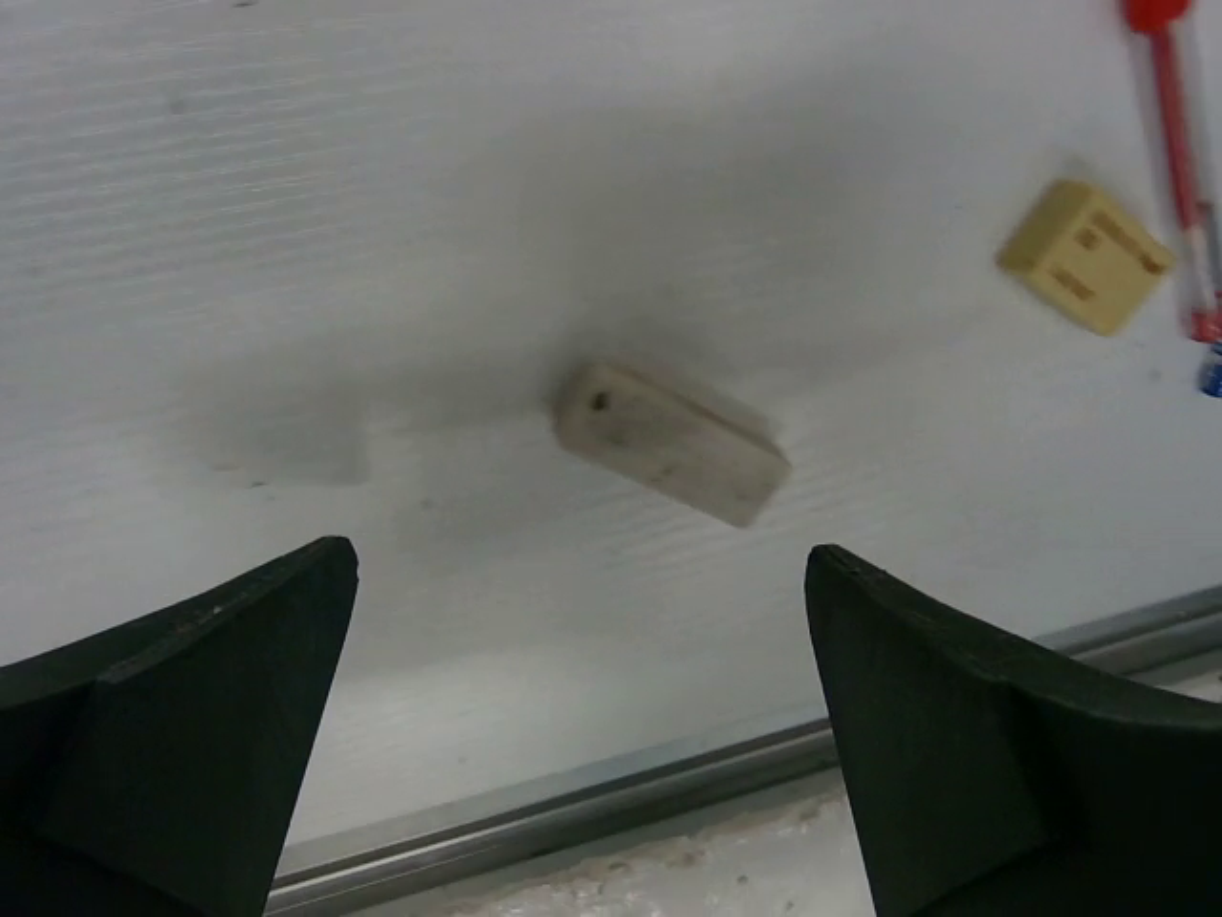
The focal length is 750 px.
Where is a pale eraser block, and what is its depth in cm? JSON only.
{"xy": [673, 444], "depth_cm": 16.5}
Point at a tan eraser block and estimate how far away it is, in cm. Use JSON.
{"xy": [1085, 256], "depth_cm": 15.9}
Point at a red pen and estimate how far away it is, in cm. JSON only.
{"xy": [1175, 153], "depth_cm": 16.2}
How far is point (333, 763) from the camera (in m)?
0.206
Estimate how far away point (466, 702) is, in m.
0.205
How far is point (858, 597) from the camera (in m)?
0.118
